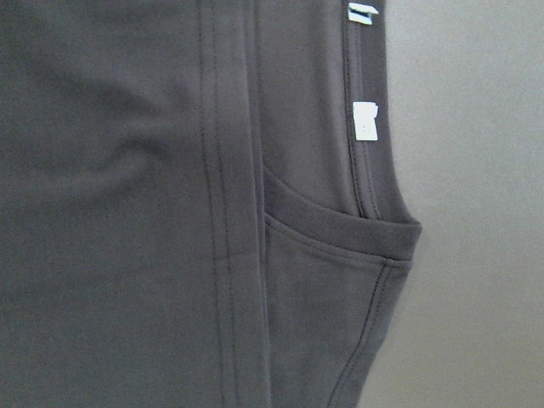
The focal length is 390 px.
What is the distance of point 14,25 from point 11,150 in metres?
0.052

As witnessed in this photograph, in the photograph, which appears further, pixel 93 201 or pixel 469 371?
pixel 469 371

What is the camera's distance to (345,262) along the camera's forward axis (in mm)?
193

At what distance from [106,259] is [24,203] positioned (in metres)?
0.040

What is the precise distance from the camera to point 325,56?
0.193m

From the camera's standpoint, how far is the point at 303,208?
18.9cm

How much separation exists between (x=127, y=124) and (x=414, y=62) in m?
0.146

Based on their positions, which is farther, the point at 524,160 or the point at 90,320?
the point at 524,160

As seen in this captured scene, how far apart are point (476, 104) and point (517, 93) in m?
0.028

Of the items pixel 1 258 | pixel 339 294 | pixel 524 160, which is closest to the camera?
pixel 1 258

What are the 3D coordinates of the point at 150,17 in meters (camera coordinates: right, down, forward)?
(-0.054, -0.082, 0.174)

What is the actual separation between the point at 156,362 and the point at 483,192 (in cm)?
18.6

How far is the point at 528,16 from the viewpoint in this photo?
0.221 meters

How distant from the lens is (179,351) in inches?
6.85

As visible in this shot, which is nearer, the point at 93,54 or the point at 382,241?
the point at 93,54

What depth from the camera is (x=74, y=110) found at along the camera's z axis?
0.166 meters

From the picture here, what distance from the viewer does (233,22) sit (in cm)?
18.2

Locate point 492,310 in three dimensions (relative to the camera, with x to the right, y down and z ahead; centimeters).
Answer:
(11.9, 5.9, 21.3)

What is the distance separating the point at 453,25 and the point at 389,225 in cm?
11.4

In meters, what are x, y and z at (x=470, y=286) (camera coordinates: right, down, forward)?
(0.106, 0.045, 0.210)

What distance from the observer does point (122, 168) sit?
0.557ft

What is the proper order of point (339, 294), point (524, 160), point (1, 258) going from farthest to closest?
point (524, 160) → point (339, 294) → point (1, 258)

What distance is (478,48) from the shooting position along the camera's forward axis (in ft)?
0.701
